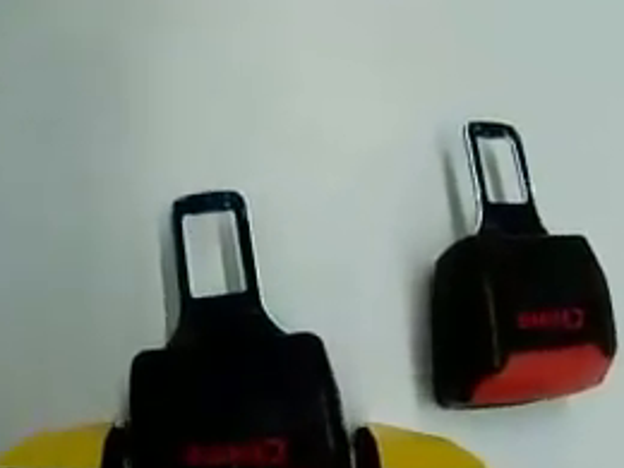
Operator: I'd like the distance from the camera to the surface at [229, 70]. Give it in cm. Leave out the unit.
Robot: 16.8
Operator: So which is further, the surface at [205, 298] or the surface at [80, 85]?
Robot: surface at [80, 85]
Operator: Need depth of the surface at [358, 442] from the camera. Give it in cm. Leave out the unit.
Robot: 11.3
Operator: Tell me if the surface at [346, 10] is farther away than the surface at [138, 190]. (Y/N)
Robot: Y.
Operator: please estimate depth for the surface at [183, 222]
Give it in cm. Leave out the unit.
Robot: 14.4
